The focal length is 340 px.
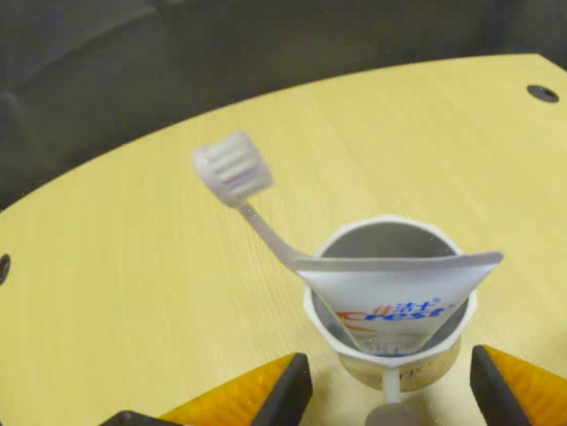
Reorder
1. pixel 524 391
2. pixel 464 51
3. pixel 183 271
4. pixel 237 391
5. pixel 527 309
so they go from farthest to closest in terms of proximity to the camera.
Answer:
pixel 464 51, pixel 183 271, pixel 527 309, pixel 237 391, pixel 524 391

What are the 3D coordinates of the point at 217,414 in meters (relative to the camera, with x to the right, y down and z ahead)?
(-0.028, 0.073, 0.090)

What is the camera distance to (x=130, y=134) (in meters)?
0.51

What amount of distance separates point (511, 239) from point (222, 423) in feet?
0.96

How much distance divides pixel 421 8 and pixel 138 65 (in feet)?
1.39

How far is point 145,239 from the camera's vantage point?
14.04 inches

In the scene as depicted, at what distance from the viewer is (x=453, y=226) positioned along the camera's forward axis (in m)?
0.28

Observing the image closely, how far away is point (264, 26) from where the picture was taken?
0.40m

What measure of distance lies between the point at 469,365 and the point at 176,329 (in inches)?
10.03

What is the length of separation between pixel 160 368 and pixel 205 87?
0.42 m

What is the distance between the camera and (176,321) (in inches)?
11.33

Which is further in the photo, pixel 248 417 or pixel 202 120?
pixel 202 120

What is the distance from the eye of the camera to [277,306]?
0.888 ft

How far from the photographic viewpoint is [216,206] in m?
0.36

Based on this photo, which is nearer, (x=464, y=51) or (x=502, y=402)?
(x=502, y=402)

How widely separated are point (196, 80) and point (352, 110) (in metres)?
0.24

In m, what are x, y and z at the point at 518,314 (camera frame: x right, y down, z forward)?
(0.187, 0.098, 0.209)

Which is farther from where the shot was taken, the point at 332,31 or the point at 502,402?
the point at 332,31

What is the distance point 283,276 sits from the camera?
0.29 m

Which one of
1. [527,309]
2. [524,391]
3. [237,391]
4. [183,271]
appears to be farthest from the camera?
[183,271]

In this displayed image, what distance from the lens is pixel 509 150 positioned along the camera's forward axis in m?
0.32

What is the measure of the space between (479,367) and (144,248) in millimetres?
340

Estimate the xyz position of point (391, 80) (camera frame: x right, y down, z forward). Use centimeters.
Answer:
(15.2, -23.3, 44.8)
